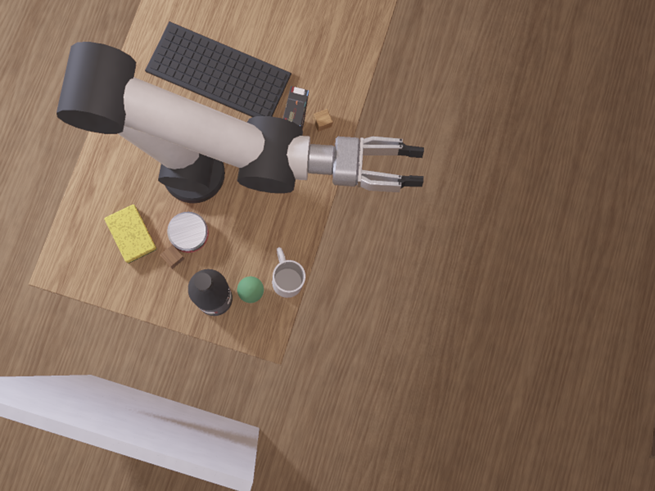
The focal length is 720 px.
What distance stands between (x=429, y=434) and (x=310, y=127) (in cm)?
126.6

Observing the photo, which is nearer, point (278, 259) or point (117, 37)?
point (278, 259)

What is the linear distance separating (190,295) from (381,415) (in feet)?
4.12

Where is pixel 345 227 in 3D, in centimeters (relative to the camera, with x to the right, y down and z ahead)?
(6.2, -6.5, 253.0)

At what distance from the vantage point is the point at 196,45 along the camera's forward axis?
162.6cm

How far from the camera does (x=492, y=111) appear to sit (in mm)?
2651

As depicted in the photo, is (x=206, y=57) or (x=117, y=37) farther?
(x=117, y=37)

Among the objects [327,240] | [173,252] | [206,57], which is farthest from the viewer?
[327,240]

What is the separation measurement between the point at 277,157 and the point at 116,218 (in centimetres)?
46.0

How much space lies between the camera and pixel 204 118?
3.973 feet

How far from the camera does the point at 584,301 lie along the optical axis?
8.387ft

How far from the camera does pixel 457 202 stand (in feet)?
8.46

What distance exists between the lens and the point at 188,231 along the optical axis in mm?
1534

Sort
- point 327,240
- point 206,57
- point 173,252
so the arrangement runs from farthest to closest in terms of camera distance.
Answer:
point 327,240 > point 206,57 > point 173,252

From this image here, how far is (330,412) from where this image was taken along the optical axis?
241.7 centimetres

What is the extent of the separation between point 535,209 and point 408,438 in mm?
929

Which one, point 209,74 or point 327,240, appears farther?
point 327,240

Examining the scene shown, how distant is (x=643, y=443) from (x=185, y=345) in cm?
160.8

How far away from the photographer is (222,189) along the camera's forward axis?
1.59 meters

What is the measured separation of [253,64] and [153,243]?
46.4 cm

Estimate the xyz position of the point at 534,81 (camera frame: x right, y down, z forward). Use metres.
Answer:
(0.770, -0.612, 2.685)

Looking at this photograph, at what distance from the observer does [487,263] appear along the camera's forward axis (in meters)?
2.55

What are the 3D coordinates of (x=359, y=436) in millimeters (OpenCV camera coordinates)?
(105, 639, 2411)
